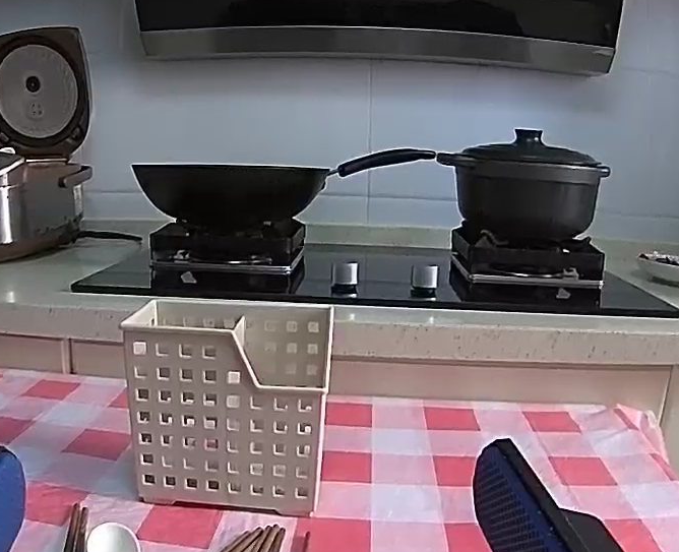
(1) Work out how far the basket at x=228, y=416 is from pixel x=113, y=200. Tell me briefly.
Solution: Straight-line distance, the basket at x=228, y=416 to pixel x=113, y=200: 94.4 centimeters.
(2) Where along the depth axis is pixel x=663, y=240, counting from the camera? Use a full sentence.
Solution: Along the camera's viewing axis, pixel x=663, y=240 is 123.7 centimeters out.
(3) Out of the basket at x=228, y=416 and pixel x=210, y=14, which is closer in? Use a full sentence.
Solution: Out of the basket at x=228, y=416 and pixel x=210, y=14, closest to the camera is the basket at x=228, y=416.
